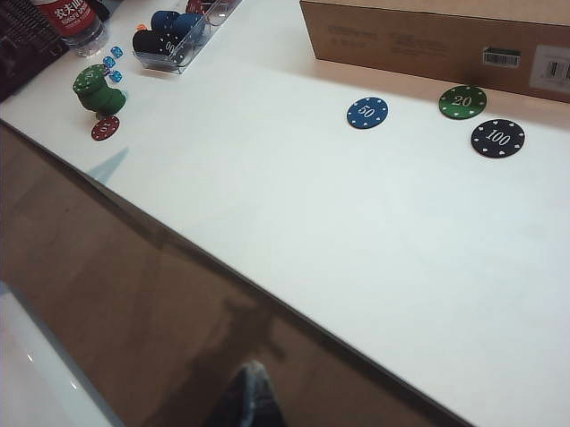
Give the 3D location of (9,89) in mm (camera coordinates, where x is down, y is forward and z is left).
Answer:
(-196, 645, 433)

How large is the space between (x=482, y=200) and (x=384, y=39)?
17.9cm

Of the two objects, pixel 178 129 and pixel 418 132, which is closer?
pixel 418 132

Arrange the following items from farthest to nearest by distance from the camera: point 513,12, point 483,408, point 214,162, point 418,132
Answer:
point 214,162 → point 418,132 → point 513,12 → point 483,408

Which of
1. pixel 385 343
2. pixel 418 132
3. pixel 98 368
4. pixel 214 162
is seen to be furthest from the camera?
pixel 98 368

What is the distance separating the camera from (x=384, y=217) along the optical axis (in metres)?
0.322

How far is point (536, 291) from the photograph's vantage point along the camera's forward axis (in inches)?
10.19

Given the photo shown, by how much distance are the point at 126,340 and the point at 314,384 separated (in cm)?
52.6

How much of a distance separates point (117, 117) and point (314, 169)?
0.956 ft

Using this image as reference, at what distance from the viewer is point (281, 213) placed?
35.7 centimetres

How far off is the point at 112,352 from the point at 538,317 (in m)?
1.073

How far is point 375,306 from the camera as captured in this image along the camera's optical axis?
28.7 cm

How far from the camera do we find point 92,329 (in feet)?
3.748

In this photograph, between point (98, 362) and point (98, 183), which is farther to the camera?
point (98, 362)

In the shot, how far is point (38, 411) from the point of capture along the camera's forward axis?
0.291m

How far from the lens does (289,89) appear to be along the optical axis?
441mm

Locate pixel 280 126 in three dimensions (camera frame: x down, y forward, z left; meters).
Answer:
(-0.089, 0.416, 0.005)

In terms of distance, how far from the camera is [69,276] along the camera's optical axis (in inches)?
50.53

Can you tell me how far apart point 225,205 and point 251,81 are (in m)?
0.171

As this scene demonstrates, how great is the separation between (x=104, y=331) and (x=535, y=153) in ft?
3.697

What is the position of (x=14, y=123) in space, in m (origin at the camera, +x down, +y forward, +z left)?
(-0.130, 0.598, 0.392)

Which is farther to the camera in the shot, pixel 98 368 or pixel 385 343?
pixel 98 368

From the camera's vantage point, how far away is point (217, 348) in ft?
3.233
